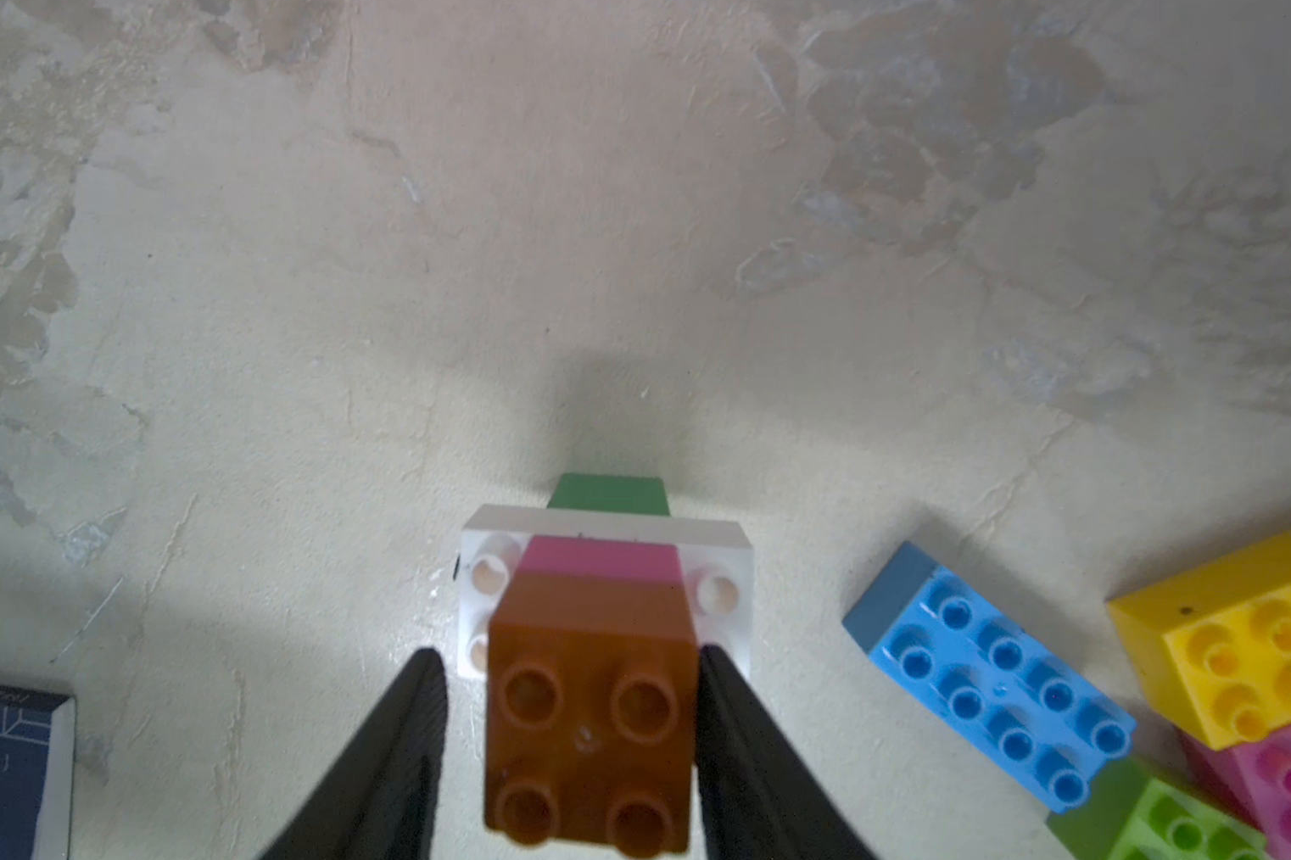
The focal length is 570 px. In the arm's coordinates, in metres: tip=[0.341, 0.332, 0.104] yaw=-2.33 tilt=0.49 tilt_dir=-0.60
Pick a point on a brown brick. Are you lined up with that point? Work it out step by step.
Brown brick: pixel (587, 740)
Spot straight below the gripper: (571, 689)
Gap right in the picture ≈ 0.004 m
Gap up in the picture ≈ -0.001 m
Picture right, in the arm's axes = (cos(yaw), sin(yaw)) = (cos(-2.33), sin(-2.33)) = (-0.688, -0.725)
Picture up, in the arm's axes = (-sin(yaw), cos(yaw)) = (0.725, -0.688)
Move = gap right · picture right + gap up · picture up = 0.004 · (-0.688, -0.725) + (-0.001) · (0.725, -0.688) = (-0.003, -0.002) m
Target = tip + move = (0.341, 0.332) + (-0.003, -0.002) = (0.338, 0.330) m
Distance to move = √((-0.003)² + (-0.002)²) = 0.004 m
Lined up (within 0.02 m)? 0.004 < 0.02, so yes
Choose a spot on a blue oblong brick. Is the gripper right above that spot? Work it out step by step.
Blue oblong brick: pixel (997, 668)
Spot straight below the gripper: (571, 689)
Gap right in the picture ≈ 0.108 m
Gap up in the picture ≈ -0.023 m, ignoring height (the point only appears above the landing spot because of the viewpoint)
Picture right, in the arm's axes = (cos(yaw), sin(yaw)) = (cos(-2.33), sin(-2.33)) = (-0.688, -0.725)
Picture up, in the arm's axes = (-sin(yaw), cos(yaw)) = (0.725, -0.688)
Move = gap right · picture right + gap up · picture up = 0.108 · (-0.688, -0.725) + (-0.023) · (0.725, -0.688) = (-0.091, -0.062) m
Target = tip + move = (0.341, 0.332) + (-0.091, -0.062) = (0.250, 0.270) m
Distance to move = √((-0.091)² + (-0.062)²) = 0.110 m
Lined up (within 0.02 m)? 0.110 ≥ 0.02, so no
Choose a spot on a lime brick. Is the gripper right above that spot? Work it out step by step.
Lime brick: pixel (1165, 836)
Spot straight below the gripper: (571, 689)
Gap right in the picture ≈ 0.152 m
Gap up in the picture ≈ -0.063 m
Picture right, in the arm's axes = (cos(yaw), sin(yaw)) = (cos(-2.33), sin(-2.33)) = (-0.688, -0.725)
Picture up, in the arm's axes = (-sin(yaw), cos(yaw)) = (0.725, -0.688)
Move = gap right · picture right + gap up · picture up = 0.152 · (-0.688, -0.725) + (-0.063) · (0.725, -0.688) = (-0.150, -0.067) m
Target = tip + move = (0.341, 0.332) + (-0.150, -0.067) = (0.191, 0.265) m
Distance to move = √((-0.150)² + (-0.067)²) = 0.164 m
Lined up (within 0.02 m)? 0.164 ≥ 0.02, so no
